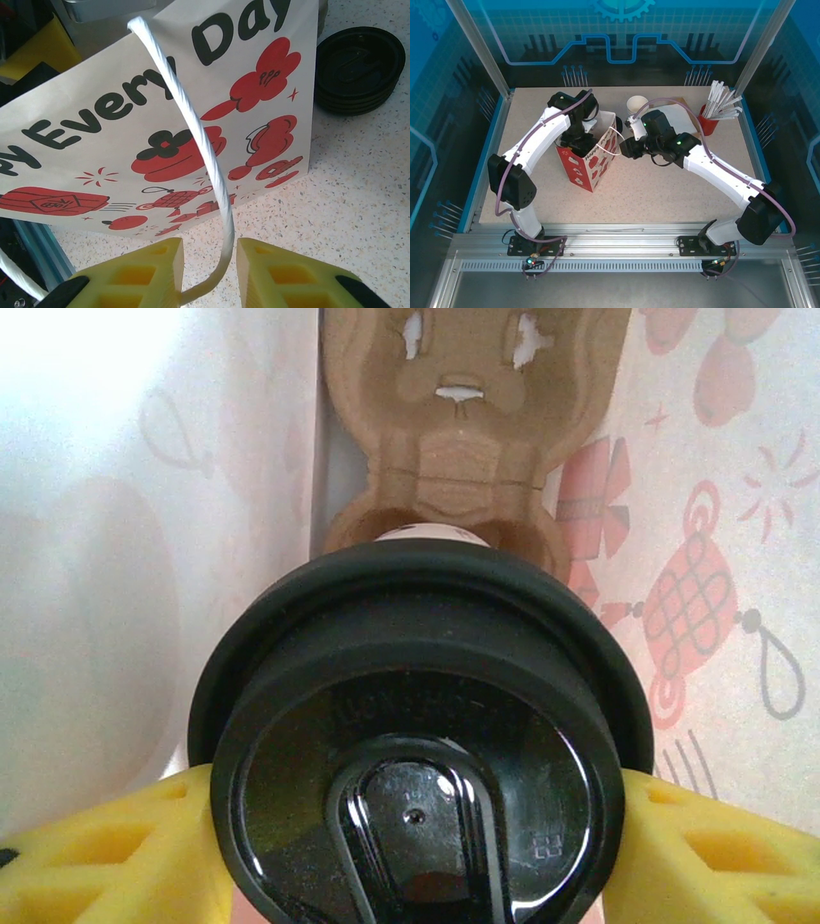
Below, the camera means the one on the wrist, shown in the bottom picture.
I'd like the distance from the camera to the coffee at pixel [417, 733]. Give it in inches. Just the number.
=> 3.1
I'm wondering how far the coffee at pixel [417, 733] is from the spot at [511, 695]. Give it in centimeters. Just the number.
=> 1.6
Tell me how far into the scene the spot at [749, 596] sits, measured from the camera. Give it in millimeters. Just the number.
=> 110
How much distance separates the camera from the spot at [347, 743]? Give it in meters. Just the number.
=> 0.079
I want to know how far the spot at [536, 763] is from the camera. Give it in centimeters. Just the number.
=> 7.8
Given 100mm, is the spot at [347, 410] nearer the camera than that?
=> Nope.
